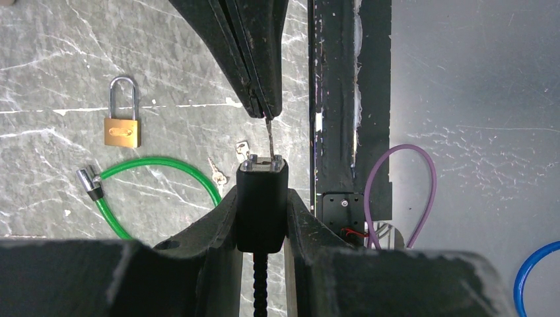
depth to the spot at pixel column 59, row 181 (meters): 0.498
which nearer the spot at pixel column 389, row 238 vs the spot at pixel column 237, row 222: spot at pixel column 237, row 222
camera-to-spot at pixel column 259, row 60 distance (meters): 0.086
